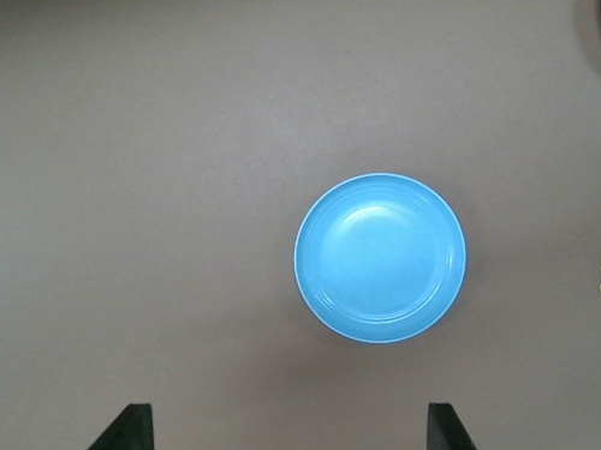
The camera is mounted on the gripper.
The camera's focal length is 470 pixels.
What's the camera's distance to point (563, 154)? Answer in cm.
53.4 cm.
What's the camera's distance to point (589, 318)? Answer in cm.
54.4 cm.
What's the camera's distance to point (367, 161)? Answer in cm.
54.8 cm.
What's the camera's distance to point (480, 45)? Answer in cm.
53.1 cm.
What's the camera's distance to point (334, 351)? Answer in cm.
56.4 cm.
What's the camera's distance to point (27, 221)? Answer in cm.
57.6 cm.
